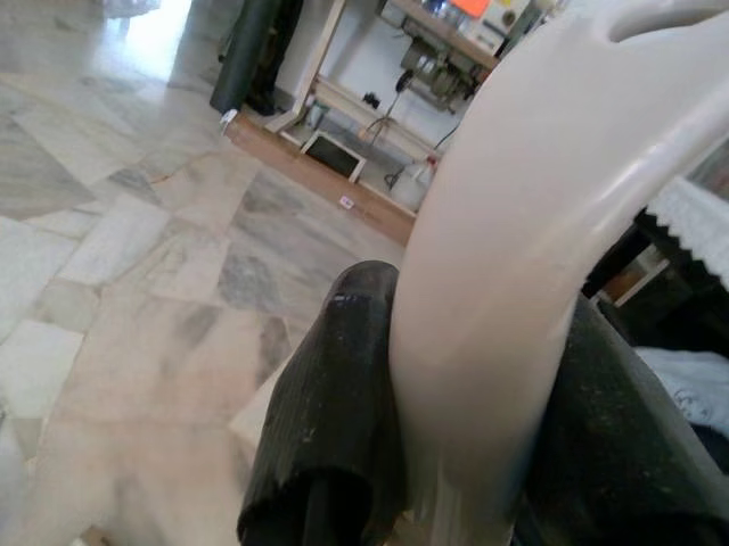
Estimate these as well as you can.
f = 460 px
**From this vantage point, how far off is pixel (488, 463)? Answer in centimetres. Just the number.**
6.0

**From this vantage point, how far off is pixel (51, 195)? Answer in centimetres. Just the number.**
108.5

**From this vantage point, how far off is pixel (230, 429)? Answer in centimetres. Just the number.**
88.0

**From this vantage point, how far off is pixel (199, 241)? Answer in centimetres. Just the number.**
121.9

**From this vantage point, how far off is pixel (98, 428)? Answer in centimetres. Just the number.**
77.7

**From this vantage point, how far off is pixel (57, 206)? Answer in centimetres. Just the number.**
106.8

